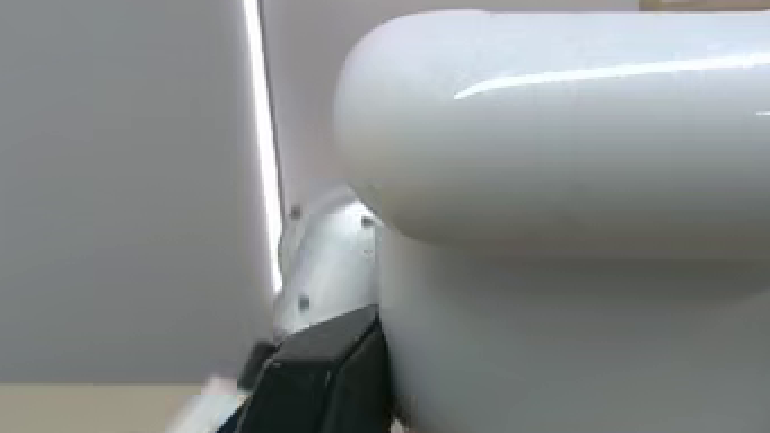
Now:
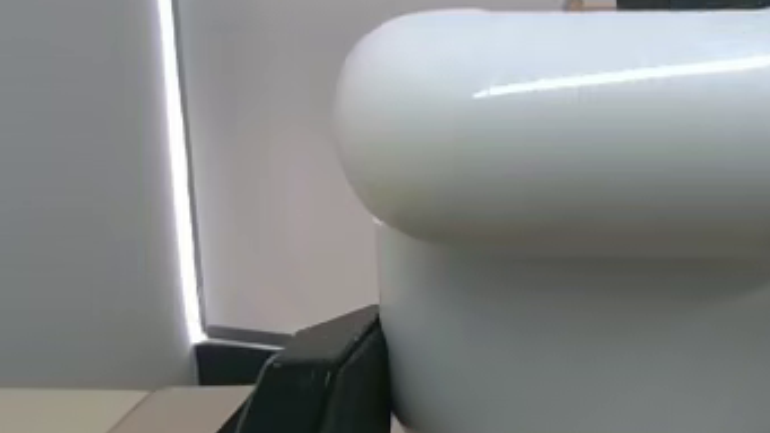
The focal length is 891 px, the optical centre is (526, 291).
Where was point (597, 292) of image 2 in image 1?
moved
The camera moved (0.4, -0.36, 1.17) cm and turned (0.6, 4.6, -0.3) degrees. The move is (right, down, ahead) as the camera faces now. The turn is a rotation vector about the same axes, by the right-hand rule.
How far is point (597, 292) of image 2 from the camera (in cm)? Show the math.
In image 1: it moved, so can't triangulate
Estimated depth ≈ 8.8 cm
